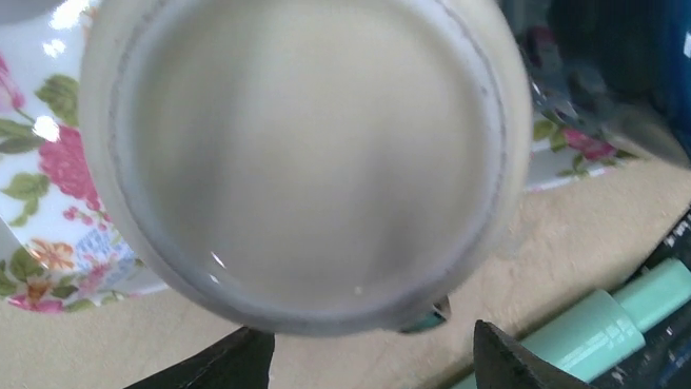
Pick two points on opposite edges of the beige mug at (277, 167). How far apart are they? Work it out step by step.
Actual size ≈ 7.9 cm
Edge pixels: (90, 167), (527, 167)
Apparent size = 527 − 90 = 437 px
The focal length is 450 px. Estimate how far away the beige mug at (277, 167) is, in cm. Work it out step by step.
Distance from the camera = focal length × actual size ÷ apparent size = 450 × 7.9 ÷ 437 = 8.1 cm
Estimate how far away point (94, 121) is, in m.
0.07
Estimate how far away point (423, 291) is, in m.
0.10
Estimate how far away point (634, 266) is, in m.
0.22
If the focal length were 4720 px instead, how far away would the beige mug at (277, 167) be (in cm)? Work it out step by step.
Distance from the camera = focal length × actual size ÷ apparent size = 4720 × 7.9 ÷ 437 = 85.3 cm
